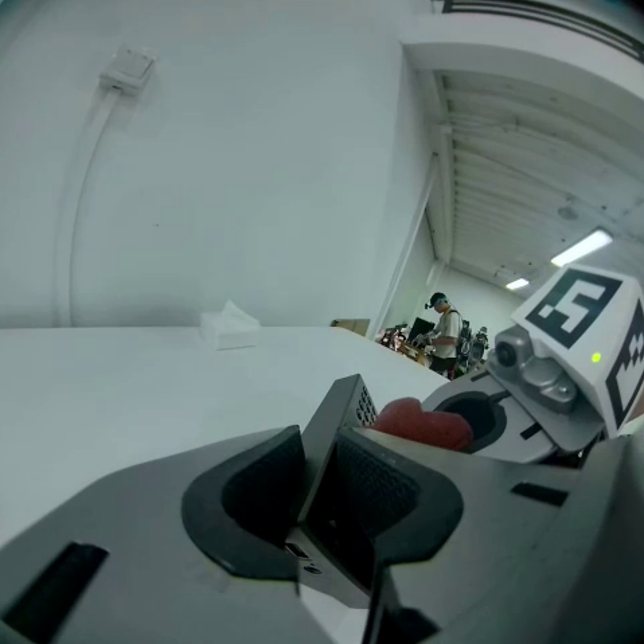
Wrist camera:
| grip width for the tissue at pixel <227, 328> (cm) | 12 |
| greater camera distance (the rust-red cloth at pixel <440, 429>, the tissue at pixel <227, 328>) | tissue |
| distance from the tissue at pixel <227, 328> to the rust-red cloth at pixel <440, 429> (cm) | 37 |
